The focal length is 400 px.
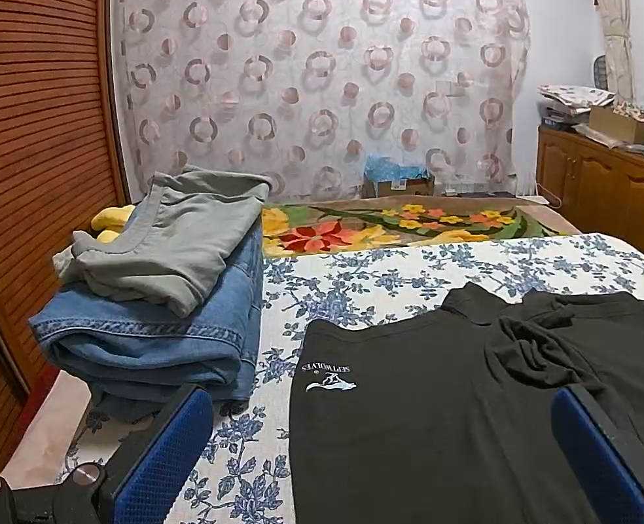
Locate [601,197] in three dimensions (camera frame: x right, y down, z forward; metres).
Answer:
(1.274, -0.316, 1.528)

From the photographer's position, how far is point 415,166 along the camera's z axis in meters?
2.086

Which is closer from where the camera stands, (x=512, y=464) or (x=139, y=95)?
(x=512, y=464)

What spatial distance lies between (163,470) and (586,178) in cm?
207.6

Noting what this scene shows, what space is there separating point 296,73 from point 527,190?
1.452m

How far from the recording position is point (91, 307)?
0.842ft

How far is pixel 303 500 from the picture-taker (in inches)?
8.28

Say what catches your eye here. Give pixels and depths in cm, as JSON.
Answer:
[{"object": "blue-flowered sheet", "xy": [232, 491], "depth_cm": 21.9}, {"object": "white logo", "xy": [330, 378], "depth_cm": 29.8}, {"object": "floral blanket", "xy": [391, 223], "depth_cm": 130.8}]

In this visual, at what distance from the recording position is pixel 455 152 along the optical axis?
205.0 centimetres

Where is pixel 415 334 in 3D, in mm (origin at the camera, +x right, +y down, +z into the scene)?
(80, 63, 339)

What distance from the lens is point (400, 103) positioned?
1.960m

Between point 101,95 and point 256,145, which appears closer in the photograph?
point 101,95

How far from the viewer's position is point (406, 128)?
2.008 metres

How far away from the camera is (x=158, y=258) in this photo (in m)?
0.270

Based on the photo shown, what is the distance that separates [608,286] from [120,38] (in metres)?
2.349

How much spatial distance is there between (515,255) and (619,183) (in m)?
1.432

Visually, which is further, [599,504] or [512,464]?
[512,464]

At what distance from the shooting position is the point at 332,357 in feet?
1.046
